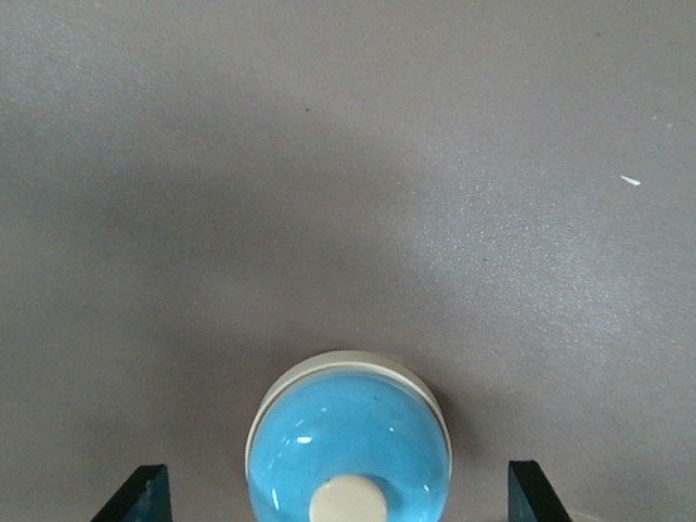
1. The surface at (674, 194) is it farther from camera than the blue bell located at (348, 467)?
yes
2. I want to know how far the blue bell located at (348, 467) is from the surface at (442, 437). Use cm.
3.5
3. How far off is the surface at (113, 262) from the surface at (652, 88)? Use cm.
17.8
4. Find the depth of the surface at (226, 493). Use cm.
18.9
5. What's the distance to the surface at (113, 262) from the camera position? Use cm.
18.6
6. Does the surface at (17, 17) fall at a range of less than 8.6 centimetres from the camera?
no
